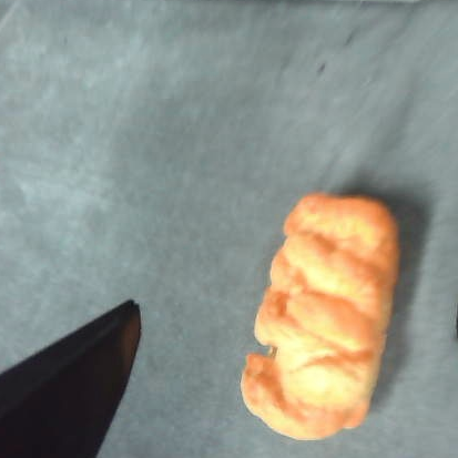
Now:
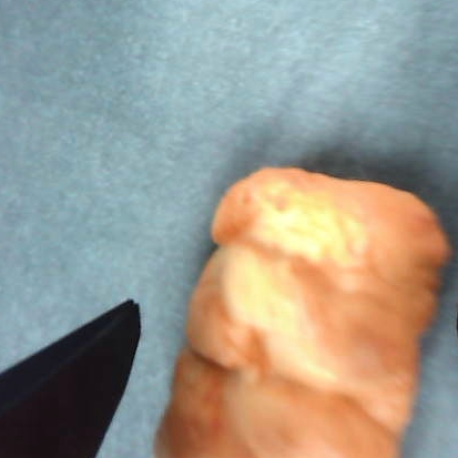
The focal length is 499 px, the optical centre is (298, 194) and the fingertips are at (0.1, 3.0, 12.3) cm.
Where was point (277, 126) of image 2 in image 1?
[325, 179]
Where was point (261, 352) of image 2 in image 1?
[302, 278]
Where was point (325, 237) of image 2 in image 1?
[332, 225]
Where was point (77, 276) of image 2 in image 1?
[224, 266]
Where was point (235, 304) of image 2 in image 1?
[289, 257]
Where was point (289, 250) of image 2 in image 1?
[316, 232]
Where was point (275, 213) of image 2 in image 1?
[310, 215]
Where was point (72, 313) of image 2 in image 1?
[221, 285]
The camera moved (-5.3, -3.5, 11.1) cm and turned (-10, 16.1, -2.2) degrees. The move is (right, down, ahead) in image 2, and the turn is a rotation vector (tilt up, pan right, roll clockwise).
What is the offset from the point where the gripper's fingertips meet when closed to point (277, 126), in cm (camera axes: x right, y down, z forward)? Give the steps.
In image 1: (325, 179)
Lens distortion: small
Without the rotation = (325, 179) rotated by (10, -16.1, 2.2) degrees = (184, 87)
Parallax in x = 184 - 277 = -93 px
Pixels from centre = 184 - 298 = -114 px
Depth = (focal length * move right - pixels from centre * move ahead) / parallax = (499 * (-5.3) - (-114) * 11.1) / (-93) = (-2644.7 - (-1265.4)) / (-93) = -1379.3 / (-93) = 14.8 cm
Right of the camera = (x - centre x) * depth / focal length = (277 - 298) * 14.8 / 499 = -0.6 cm
Down from the camera = (y - centre y) * depth / focal length = (126 - 194) * 14.8 / 499 = -2.0 cm
From the fingertips = (right, down, depth) - fingertips = (-0.6, -2.0, 14.8) - (0.1, 3.0, 12.3) = (-0.7, -5.0, 2.5) cm
Between the fingers? no
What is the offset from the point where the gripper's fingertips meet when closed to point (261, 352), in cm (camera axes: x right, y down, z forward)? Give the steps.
In image 1: (302, 278)
Lens distortion: small
Without the rotation = (302, 278) rotated by (10, -16.1, 2.2) degrees = (157, 188)
Parallax in y = 188 - 352 = -164 px
Pixels from centre = 188 - 194 = -6 px
Depth = (focal length * move down - pixels from centre * move ahead) / parallax = (499 * (-3.5) - (-6) * 11.1) / (-164) = (-1746.5 - (-66.6)) / (-164) = -1679.9 / (-164) = 10.2 cm
Right of the camera = (x - centre x) * depth / focal length = (261 - 298) * 10.2 / 499 = -0.8 cm
Down from the camera = (y - centre y) * depth / focal length = (352 - 194) * 10.2 / 499 = 3.2 cm
From the fingertips = (right, down, depth) - fingertips = (-0.8, 3.2, 10.2) - (0.1, 3.0, 12.3) = (-0.9, 0.2, -2.1) cm
Between the fingers? yes
